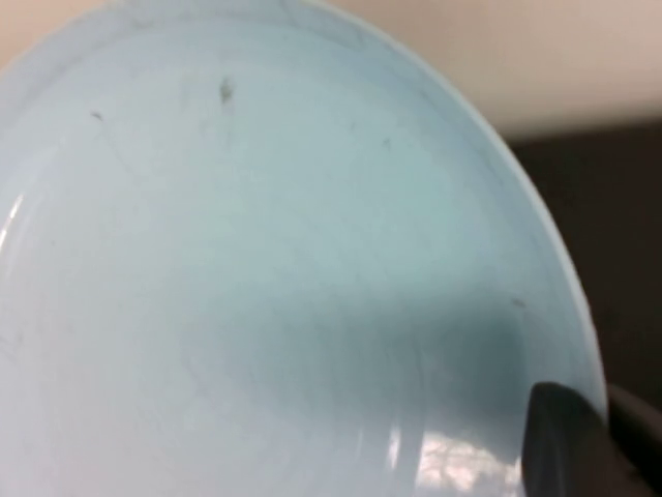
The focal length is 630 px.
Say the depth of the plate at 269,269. It's 15.4 centimetres away.
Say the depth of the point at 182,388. It's 16.0 centimetres away.
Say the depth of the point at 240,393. It's 15.6 centimetres away.
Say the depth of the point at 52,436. It's 16.3 centimetres away.
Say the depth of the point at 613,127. It's 45.7 centimetres away.
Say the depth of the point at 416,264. It's 14.5 centimetres away.
